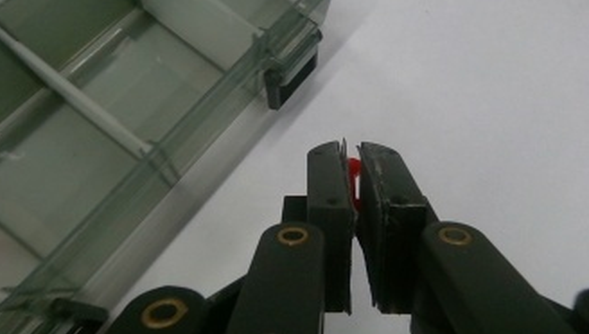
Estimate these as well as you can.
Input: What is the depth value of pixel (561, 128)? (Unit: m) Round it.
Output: around 0.17 m
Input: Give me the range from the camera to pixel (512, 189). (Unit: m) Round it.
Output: around 0.16 m
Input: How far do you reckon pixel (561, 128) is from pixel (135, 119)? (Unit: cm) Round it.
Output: around 18 cm
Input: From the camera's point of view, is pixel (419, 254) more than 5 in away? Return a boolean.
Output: false
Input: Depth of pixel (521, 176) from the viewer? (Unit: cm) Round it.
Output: around 16 cm
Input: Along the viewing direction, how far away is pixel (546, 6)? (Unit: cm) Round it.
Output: around 19 cm
